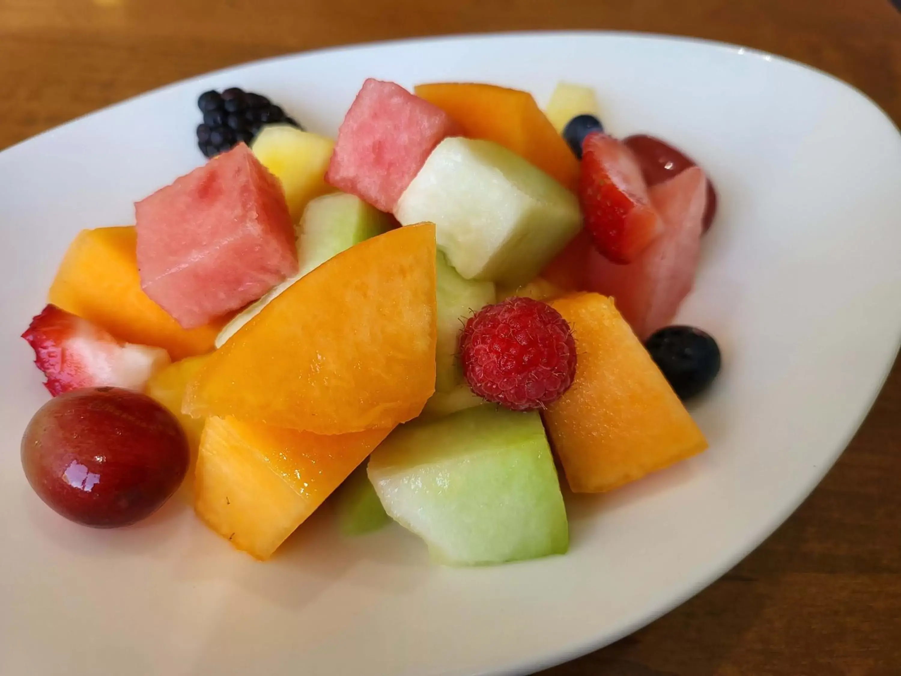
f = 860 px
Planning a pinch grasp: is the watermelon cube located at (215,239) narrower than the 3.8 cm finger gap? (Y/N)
Y
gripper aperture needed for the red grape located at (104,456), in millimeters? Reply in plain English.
The breadth of the red grape located at (104,456) is about 21 mm.
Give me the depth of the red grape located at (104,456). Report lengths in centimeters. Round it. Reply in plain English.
The camera sees the red grape located at (104,456) at a depth of 12 cm.
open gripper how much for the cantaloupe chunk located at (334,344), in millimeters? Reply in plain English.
A grasp on the cantaloupe chunk located at (334,344) requires a jaw opening of about 24 mm.
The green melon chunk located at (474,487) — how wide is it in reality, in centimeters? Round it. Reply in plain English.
In reality, the green melon chunk located at (474,487) is 3 cm wide.
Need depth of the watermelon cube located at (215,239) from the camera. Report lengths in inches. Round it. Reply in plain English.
From the viewpoint of this photo, the watermelon cube located at (215,239) is 5 in away.
